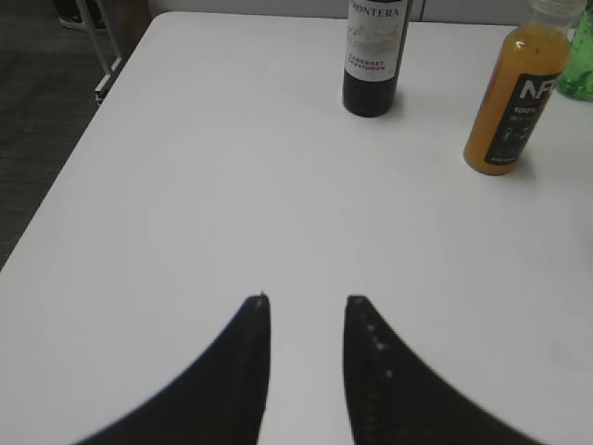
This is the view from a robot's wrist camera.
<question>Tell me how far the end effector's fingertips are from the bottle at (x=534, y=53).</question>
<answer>Around 0.339 m.</answer>
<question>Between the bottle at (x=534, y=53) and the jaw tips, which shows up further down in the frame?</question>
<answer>The jaw tips.</answer>
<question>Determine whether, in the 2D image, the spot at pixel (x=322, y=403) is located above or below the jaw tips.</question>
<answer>Below.</answer>
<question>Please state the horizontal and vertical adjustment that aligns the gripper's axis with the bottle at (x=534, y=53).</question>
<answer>0.181 m right; 0.061 m up.</answer>
